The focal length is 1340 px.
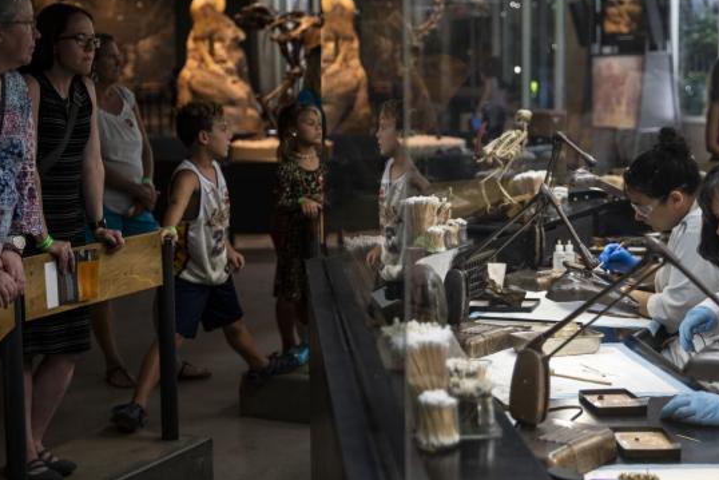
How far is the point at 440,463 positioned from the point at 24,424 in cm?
195

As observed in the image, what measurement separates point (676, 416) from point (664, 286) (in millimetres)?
1859

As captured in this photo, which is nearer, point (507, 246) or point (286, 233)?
point (507, 246)

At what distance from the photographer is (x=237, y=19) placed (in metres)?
11.7

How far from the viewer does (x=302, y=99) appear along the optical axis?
249 inches

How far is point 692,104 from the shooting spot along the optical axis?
12067 mm

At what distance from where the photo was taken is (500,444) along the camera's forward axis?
245cm

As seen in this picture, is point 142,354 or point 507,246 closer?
point 507,246

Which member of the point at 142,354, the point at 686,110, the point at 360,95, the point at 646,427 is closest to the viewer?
the point at 646,427

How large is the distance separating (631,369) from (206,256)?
2331 mm

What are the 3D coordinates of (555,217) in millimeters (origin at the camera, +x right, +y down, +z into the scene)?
(753, -87, 5125)

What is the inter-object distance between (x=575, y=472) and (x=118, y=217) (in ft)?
12.5

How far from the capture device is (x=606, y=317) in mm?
4637

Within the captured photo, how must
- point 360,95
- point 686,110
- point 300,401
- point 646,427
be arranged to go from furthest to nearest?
point 686,110 > point 300,401 > point 360,95 > point 646,427

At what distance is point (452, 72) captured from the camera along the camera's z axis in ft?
13.7

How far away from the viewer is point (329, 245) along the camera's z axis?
5187 millimetres

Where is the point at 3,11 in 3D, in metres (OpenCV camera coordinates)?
(-0.98, -0.63, 3.70)

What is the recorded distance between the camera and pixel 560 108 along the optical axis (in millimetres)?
9155

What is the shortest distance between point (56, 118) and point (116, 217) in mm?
1660

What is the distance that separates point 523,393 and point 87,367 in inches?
183

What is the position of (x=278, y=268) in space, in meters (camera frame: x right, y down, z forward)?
(-0.37, 0.13, 6.10)

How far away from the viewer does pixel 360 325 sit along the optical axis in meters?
3.32

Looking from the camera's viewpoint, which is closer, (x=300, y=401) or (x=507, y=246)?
(x=507, y=246)
